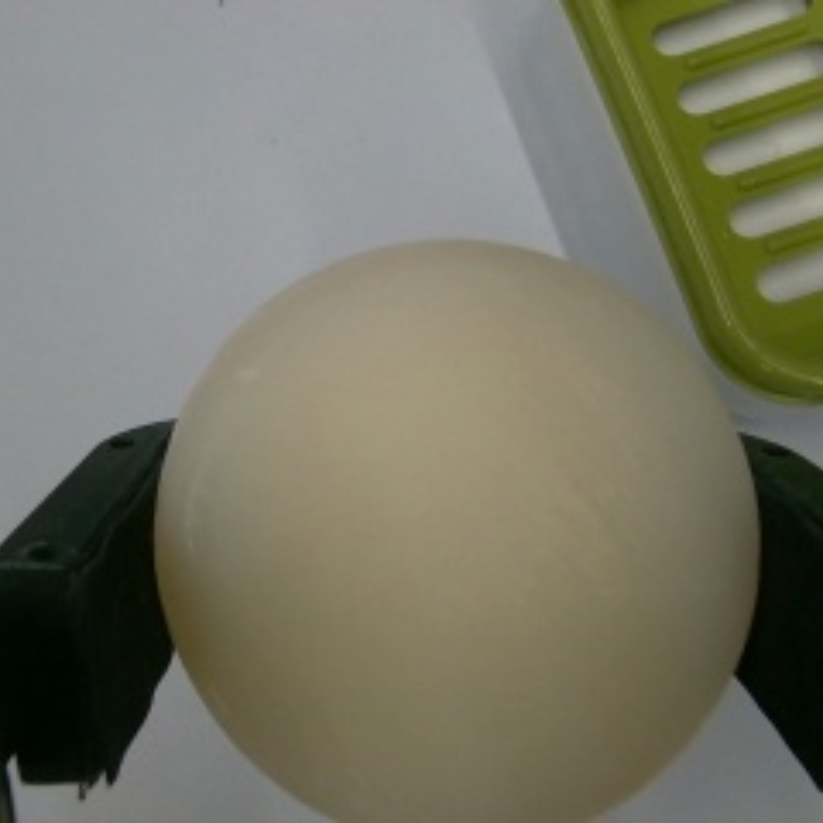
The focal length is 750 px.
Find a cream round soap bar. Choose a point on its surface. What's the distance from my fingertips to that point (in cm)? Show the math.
Where the fingertips would meet: at (421, 454), depth ≈ 11.2 cm
Cream round soap bar: at (457, 509), depth ≈ 6.9 cm
Ahead = object depth − fingertip depth = 6.9 − 11.2 = -4.3 cm
Right of the fingertips ≈ 0.0 cm
Down from the fingertips ≈ 0.3 cm
Straight-line distance = √(ahead² + right² + down²) = √((-4.3)² + 0.0² + 0.3²) = 4.3 cm
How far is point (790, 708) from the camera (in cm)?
7.6
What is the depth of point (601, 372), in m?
0.07
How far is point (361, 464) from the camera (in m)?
0.07
